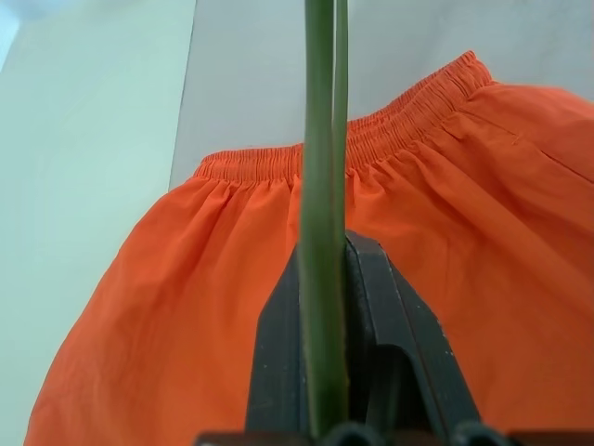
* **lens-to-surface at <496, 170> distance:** 0.206 m
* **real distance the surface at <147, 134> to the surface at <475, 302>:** 0.368 m
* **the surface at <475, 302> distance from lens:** 0.197 m
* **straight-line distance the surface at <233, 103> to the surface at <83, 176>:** 0.204 m
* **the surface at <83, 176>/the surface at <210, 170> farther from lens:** the surface at <83, 176>
